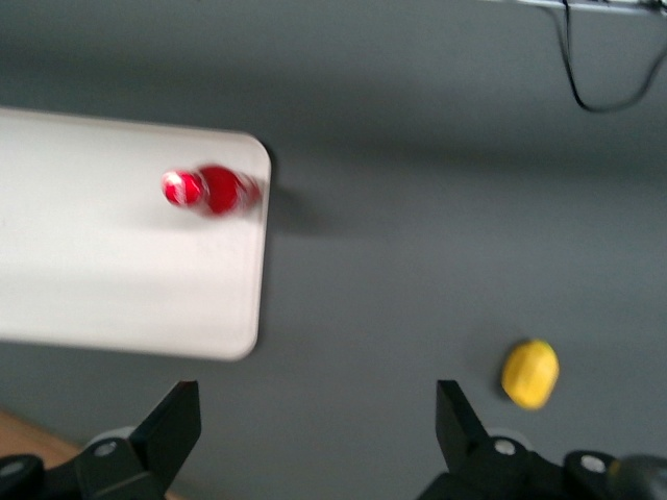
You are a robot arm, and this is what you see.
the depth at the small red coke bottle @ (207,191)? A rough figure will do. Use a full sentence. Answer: Measured from the camera, the small red coke bottle @ (207,191) is 335 millimetres away.
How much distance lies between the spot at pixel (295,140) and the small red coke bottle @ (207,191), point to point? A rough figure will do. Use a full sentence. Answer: A straight line from the spot at pixel (295,140) to the small red coke bottle @ (207,191) would be 177 millimetres long.
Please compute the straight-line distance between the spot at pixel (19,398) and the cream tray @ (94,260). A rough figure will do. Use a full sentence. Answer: The straight-line distance between the spot at pixel (19,398) and the cream tray @ (94,260) is 204 millimetres.
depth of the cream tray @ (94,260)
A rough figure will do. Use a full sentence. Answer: The distance between the lens and the cream tray @ (94,260) is 485 millimetres.
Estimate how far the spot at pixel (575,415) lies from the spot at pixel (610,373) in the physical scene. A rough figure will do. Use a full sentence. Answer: A string stretched from the spot at pixel (610,373) to the spot at pixel (575,415) would measure 72 millimetres.
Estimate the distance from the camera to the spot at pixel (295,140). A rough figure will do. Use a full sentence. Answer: From where the picture was taken, the spot at pixel (295,140) is about 481 millimetres away.
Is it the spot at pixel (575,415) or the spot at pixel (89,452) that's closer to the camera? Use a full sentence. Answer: Between the spot at pixel (575,415) and the spot at pixel (89,452), the one that comes first in depth is the spot at pixel (89,452).
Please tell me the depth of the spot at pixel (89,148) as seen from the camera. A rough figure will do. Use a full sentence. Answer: The distance between the lens and the spot at pixel (89,148) is 471 millimetres.
